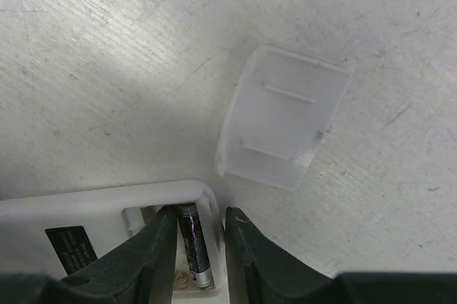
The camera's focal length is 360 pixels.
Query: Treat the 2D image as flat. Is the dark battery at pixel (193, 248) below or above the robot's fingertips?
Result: In the 2D image, the dark battery at pixel (193, 248) is below the robot's fingertips.
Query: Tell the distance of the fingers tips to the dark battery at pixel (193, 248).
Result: Around 14 mm to the dark battery at pixel (193, 248).
